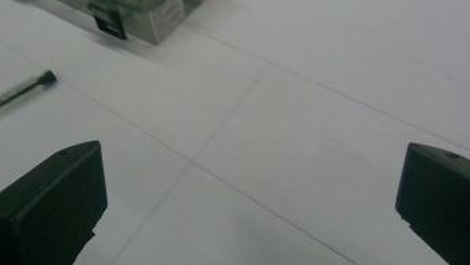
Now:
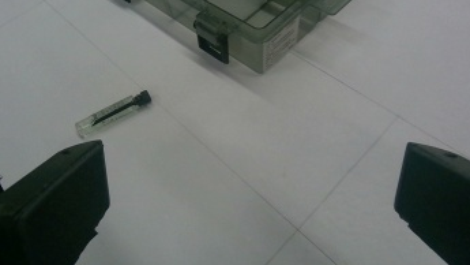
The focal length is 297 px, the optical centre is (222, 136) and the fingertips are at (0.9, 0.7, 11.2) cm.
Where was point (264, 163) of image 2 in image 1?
[162, 115]
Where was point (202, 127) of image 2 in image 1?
[105, 95]
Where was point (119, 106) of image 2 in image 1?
[24, 87]
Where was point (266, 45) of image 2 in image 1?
[152, 16]
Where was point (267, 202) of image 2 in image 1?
[165, 145]
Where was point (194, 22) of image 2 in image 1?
[87, 4]
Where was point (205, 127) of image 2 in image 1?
[108, 95]
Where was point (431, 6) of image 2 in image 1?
out of view
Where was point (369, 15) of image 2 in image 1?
out of view
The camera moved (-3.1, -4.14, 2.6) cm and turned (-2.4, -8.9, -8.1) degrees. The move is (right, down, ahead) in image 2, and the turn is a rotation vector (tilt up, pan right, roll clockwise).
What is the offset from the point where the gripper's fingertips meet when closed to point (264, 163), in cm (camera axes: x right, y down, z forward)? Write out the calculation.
Match in image 1: (162, 115)
Lens distortion: small
Without the rotation = (162, 115) rotated by (2.4, 8.9, 8.1) degrees = (213, 98)
Disparity in y = 98 - 163 = -65 px
Pixels from centre = 98 - 136 = -38 px
Depth = (focal length * move down - pixels from centre * move ahead) / disparity = (297 * (-4.14) - (-38) * 2.6) / (-65) = (-1229.58 - (-98.8)) / (-65) = -1130.78 / (-65) = 17.4 cm
Right of the camera = (x - centre x) * depth / focal length = (264 - 222) * 17.4 / 297 = 2.5 cm
Down from the camera = (y - centre y) * depth / focal length = (163 - 136) * 17.4 / 297 = 1.6 cm
From the fingertips = (right, down, depth) - fingertips = (2.5, 1.6, 17.4) - (0.9, 0.7, 11.2) = (1.6, 0.9, 6.2) cm
Would closing now pinch that exact spot? no
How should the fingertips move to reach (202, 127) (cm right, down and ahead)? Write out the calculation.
Match in image 1: (105, 95)
Lens distortion: small
Without the rotation = (105, 95) rotated by (2.4, 8.9, 8.1) degrees = (162, 72)
Disparity in y = 72 - 127 = -55 px
Pixels from centre = 72 - 136 = -64 px
Depth = (focal length * move down - pixels from centre * move ahead) / disparity = (297 * (-4.14) - (-64) * 2.6) / (-55) = (-1229.58 - (-166.4)) / (-55) = -1063.18 / (-55) = 19.3 cm
Right of the camera = (x - centre x) * depth / focal length = (202 - 222) * 19.3 / 297 = -1.3 cm
Down from the camera = (y - centre y) * depth / focal length = (127 - 136) * 19.3 / 297 = -0.6 cm
From the fingertips = (right, down, depth) - fingertips = (-1.3, -0.6, 19.3) - (0.9, 0.7, 11.2) = (-2.2, -1.3, 8.1) cm
Would closing now pinch that exact spot? no
